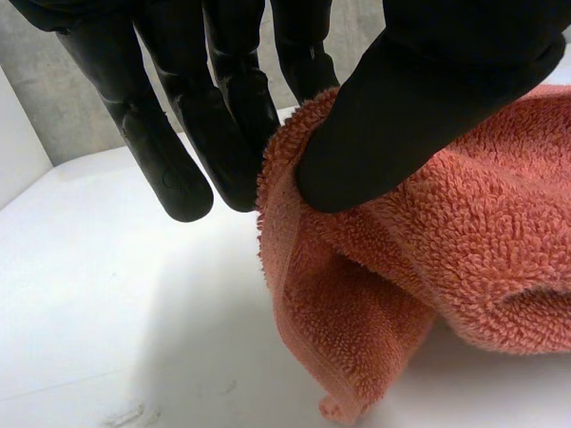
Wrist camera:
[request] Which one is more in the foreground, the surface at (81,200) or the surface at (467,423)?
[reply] the surface at (467,423)
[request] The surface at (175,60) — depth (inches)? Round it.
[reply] about 5 in
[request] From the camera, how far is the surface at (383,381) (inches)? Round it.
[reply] about 5 in
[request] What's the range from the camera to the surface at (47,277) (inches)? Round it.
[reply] about 12 in
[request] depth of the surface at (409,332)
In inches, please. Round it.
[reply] about 5 in
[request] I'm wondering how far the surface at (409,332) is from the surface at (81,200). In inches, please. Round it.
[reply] about 17 in
